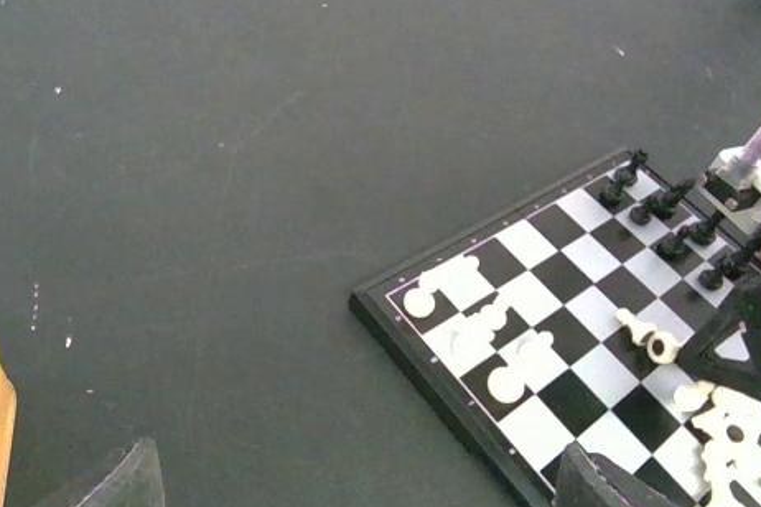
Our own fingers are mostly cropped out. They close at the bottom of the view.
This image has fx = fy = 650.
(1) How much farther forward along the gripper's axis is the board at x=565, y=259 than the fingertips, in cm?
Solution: 31.7 cm
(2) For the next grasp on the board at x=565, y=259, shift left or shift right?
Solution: right
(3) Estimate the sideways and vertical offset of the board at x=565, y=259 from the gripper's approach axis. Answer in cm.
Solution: right by 13.2 cm / down by 11.1 cm
